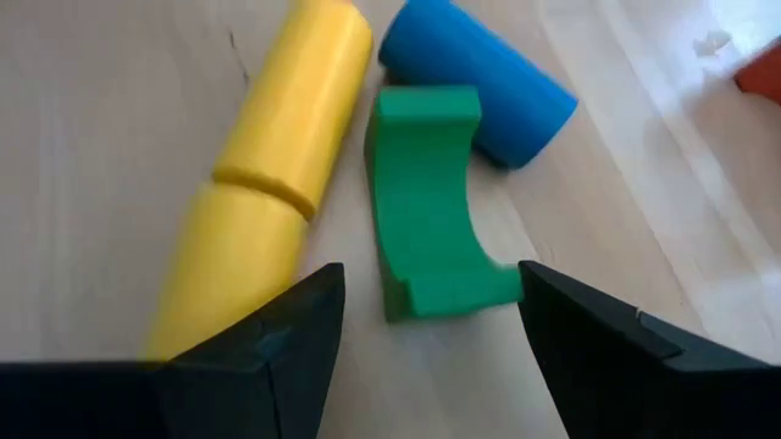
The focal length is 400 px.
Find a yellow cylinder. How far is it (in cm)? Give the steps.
Pixel: (256, 203)
Endpoints: (214, 168), (318, 205)
Apparent size = √((318 - 214)² + (205 - 168)²) = 110 px
True size ≈ 2.7 cm
Depth = focal length · true size / apparent size = 400 · 2.7 / 110 = 9.8 cm
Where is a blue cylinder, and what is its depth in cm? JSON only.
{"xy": [441, 49], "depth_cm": 12.0}
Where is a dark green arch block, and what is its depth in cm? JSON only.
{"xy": [443, 281], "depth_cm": 9.4}
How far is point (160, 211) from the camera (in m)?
0.12
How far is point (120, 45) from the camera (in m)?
0.13
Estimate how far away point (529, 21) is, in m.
0.17
